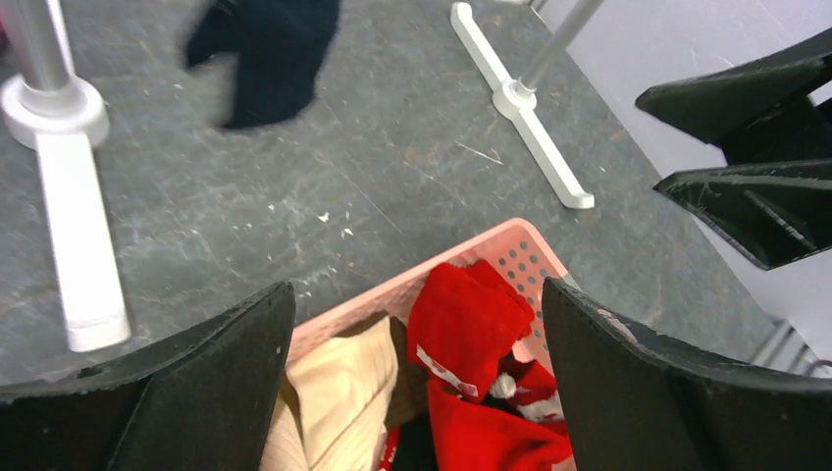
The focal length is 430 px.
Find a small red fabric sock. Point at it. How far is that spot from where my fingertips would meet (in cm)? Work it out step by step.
Where the fingertips would meet: at (417, 290), depth ≈ 14.9 cm
Small red fabric sock: at (469, 321), depth ≈ 28.0 cm
Forward = object depth − fingertip depth = 28.0 − 14.9 = 13.1 cm
Right of the fingertips ≈ 3.3 cm
Down from the fingertips ≈ 3.7 cm
Straight-line distance = √(forward² + right² + down²) = √(13.1² + 3.3² + 3.7²) = 14.0 cm
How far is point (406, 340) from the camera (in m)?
0.328
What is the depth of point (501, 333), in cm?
27.1
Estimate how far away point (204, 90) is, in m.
0.393
